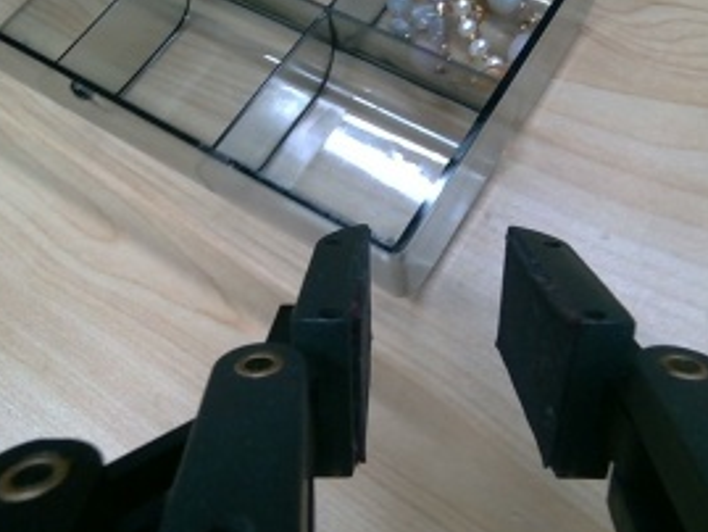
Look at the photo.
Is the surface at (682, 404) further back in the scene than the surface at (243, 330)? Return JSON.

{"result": false}

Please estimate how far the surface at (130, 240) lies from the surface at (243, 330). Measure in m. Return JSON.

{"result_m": 0.046}

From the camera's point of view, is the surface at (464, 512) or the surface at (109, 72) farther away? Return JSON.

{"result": "surface at (109, 72)"}

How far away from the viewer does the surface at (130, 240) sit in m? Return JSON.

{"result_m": 0.174}

